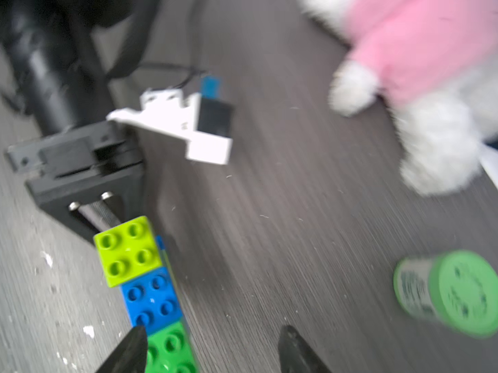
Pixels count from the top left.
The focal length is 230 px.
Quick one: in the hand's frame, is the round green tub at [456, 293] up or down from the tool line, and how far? 2.8 inches down
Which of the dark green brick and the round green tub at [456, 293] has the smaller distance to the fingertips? the dark green brick
